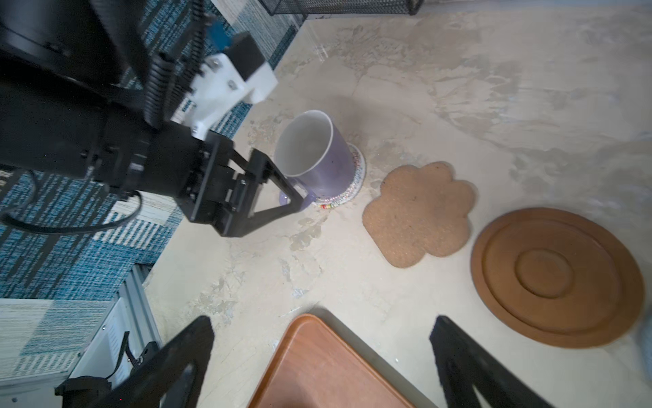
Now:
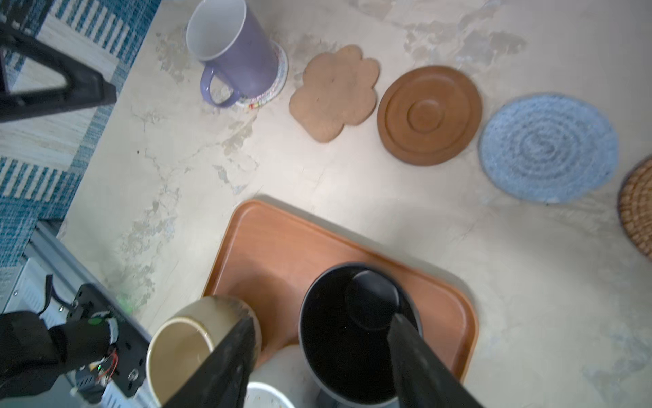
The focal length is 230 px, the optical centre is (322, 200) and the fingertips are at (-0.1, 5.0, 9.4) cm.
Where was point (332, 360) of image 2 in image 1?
out of view
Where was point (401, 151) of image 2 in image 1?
[505, 312]
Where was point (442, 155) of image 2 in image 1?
[575, 339]
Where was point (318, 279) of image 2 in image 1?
out of view
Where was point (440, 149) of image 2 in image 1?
[571, 330]
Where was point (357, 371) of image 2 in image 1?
out of view
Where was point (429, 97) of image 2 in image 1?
[549, 249]
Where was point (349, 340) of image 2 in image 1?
out of view
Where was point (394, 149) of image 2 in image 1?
[495, 306]
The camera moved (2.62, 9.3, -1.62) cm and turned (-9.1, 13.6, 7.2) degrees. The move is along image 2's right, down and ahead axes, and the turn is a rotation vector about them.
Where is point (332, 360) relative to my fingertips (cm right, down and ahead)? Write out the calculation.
Same point in image 1: out of view, so can't triangulate
Depth ≈ 18.8 cm
Right of the camera ≈ 0.8 cm
Down from the camera ≈ 12.2 cm
Offset = (right, down, depth) - fingertips = (0.8, 12.2, 18.8) - (-0.1, 5.0, 9.4) = (0.9, 7.2, 9.4) cm
Between the fingers? no
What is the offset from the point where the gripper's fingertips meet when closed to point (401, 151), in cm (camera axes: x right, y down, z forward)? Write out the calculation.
Same point in image 1: (505, 312)
Lens distortion: small, but non-square pixels can throw off triangulation
Depth ≈ 26.4 cm
Right of the camera ≈ 9.1 cm
Down from the camera ≈ -5.3 cm
Offset = (right, down, depth) - fingertips = (9.1, -5.3, 26.4) - (-0.1, 5.0, 9.4) = (9.2, -10.3, 17.0) cm
Between the fingers? no
